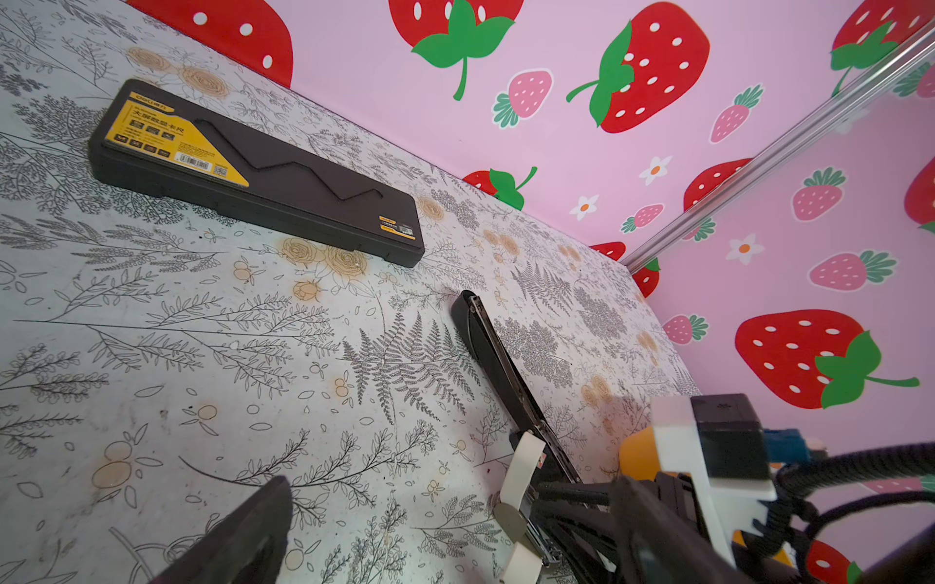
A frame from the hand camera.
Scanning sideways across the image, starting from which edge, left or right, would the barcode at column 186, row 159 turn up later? right
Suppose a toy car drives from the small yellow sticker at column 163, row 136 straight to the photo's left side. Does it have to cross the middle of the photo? no
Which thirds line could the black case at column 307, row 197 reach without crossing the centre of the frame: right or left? left
